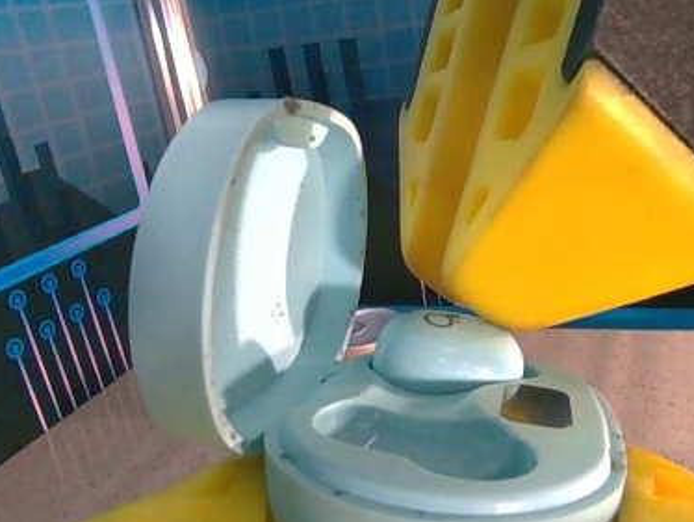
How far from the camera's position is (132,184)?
80.6 centimetres

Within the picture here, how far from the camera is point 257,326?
0.304 ft

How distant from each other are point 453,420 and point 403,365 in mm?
13

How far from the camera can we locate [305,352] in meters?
0.106

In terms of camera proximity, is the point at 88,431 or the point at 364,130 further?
the point at 364,130

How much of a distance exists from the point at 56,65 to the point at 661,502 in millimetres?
750

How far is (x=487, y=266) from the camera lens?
95 mm

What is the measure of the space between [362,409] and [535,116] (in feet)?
0.134

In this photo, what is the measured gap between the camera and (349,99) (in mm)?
782

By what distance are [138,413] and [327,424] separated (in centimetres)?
66.4

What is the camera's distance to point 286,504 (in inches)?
2.79

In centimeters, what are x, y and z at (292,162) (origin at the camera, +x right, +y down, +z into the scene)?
(-0.7, -1.3, 9.5)

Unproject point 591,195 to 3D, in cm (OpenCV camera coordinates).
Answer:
(2.9, -0.8, 8.3)

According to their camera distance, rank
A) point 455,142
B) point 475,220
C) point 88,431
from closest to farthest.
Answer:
point 475,220 → point 455,142 → point 88,431

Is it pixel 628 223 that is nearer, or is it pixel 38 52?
pixel 628 223

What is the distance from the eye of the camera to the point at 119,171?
2.593 ft

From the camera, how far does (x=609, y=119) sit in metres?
0.075

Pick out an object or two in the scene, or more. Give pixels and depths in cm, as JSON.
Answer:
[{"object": "earbud", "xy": [444, 348], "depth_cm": 9.5}, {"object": "pale-blue charging case", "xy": [444, 506], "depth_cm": 6.3}]
